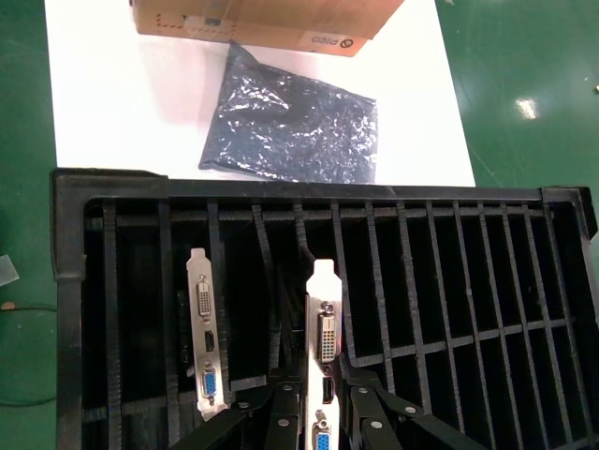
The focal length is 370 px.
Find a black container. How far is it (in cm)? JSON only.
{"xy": [471, 297], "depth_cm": 40.0}
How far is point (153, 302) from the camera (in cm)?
34.8
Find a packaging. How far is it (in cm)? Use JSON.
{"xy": [333, 27], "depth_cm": 47.4}
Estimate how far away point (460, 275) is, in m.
0.41
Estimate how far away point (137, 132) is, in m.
0.42
